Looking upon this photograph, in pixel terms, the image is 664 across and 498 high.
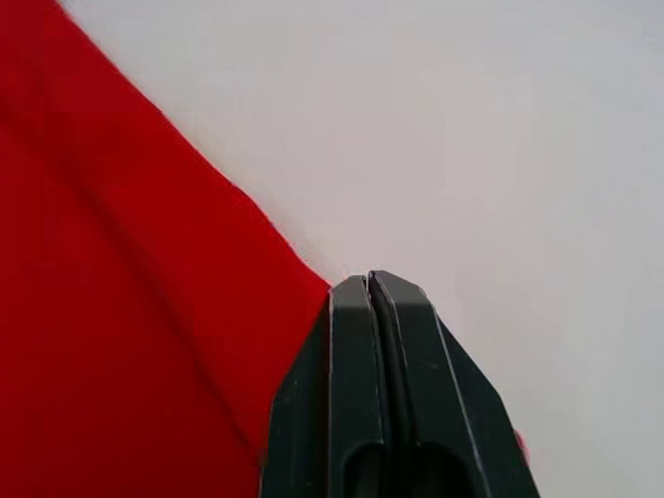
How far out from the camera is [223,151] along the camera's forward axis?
7.09 inches

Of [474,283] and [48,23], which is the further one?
[48,23]

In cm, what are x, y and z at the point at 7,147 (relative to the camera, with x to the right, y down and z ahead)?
(-13.7, -4.3, 19.3)

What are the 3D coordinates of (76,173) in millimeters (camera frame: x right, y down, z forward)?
(-103, -31, 184)

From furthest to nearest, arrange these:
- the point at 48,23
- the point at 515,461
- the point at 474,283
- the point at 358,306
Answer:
the point at 48,23
the point at 474,283
the point at 358,306
the point at 515,461

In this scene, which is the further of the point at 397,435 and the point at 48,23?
the point at 48,23

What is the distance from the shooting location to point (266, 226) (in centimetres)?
16.2

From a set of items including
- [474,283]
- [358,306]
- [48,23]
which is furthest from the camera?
[48,23]

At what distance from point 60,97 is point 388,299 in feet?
0.662

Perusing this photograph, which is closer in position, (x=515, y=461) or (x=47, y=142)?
(x=515, y=461)

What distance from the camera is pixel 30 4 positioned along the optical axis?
0.254m

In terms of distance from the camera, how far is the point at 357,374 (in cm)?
6.3

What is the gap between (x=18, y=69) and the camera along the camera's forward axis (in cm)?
21.6

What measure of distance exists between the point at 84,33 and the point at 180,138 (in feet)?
0.339

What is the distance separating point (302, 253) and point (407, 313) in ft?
0.268

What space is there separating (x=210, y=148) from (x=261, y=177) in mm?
28

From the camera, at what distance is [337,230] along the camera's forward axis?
0.155m

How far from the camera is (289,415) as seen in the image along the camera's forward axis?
60mm

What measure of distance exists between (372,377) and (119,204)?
0.469 feet

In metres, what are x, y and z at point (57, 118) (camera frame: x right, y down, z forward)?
(-0.120, -0.057, 0.199)

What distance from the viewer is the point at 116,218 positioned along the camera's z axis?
0.554 ft

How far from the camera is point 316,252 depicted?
0.489ft

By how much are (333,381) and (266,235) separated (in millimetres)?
103
